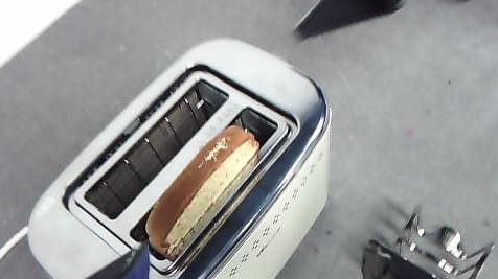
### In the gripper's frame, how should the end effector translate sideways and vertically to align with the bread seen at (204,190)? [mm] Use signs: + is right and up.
(-36, -58)

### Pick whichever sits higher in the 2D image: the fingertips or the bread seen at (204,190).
the bread seen at (204,190)

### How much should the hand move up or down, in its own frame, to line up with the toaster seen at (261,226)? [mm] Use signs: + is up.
-98

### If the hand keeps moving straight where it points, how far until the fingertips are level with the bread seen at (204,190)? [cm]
17.7

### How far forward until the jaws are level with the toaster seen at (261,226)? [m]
0.203

